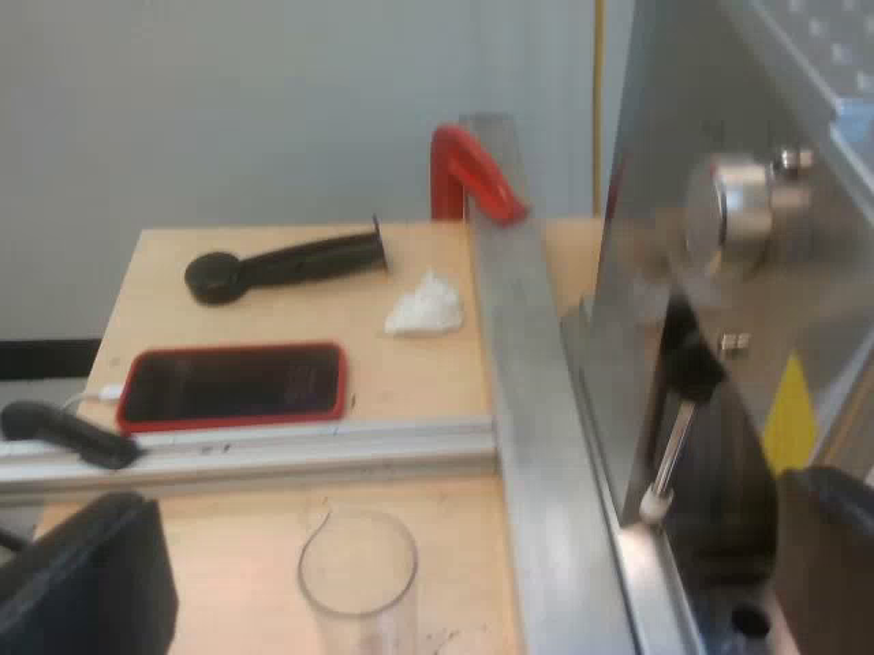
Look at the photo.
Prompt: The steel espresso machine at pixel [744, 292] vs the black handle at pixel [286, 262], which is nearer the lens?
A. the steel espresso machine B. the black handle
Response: A

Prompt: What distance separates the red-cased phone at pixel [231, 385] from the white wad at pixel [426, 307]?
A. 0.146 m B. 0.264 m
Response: A

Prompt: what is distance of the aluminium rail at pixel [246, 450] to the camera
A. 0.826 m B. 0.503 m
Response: B

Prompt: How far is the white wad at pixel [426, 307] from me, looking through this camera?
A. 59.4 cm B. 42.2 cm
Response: A

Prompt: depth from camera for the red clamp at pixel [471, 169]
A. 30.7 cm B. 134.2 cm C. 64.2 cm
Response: C

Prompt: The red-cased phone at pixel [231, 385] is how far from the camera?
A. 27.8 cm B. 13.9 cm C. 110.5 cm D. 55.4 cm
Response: D

